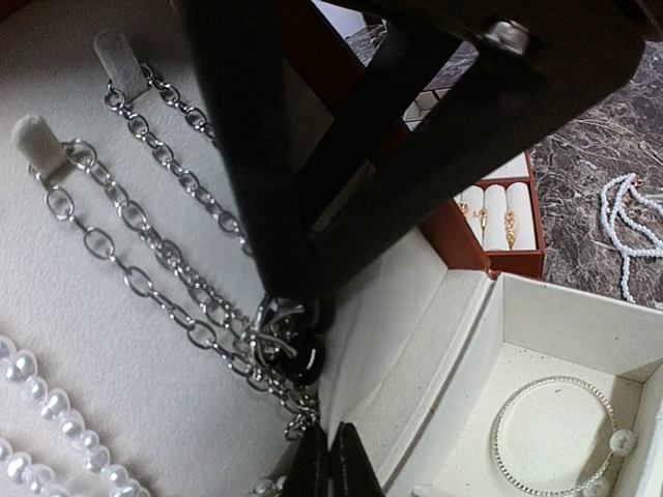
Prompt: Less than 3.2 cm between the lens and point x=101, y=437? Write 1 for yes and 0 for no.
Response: 0

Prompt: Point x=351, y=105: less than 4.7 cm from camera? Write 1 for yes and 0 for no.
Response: 0

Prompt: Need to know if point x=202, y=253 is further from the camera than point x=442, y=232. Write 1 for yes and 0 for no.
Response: 0

